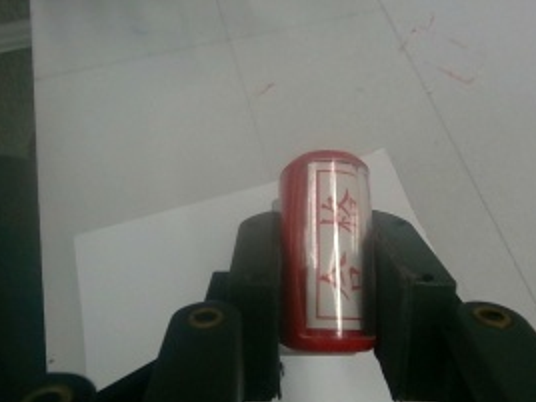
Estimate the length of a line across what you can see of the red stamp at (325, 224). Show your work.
Physical span ≈ 4.4 cm
Edge pixels: (323, 150), (330, 352)
Span in pixels = sqrt((330 - 323)^2 + (352 - 150)^2) = 202 px
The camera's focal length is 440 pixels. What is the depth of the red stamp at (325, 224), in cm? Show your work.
Distance = focal length * physical span / span in pixels = 440 * 4.4 / 202 = 9.6 cm
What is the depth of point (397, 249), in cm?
8.6
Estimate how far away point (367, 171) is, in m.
0.10
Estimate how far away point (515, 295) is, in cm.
18.2
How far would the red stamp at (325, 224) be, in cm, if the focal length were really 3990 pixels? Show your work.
Distance = focal length * physical span / span in pixels = 3990 * 4.4 / 202 = 86.9 cm
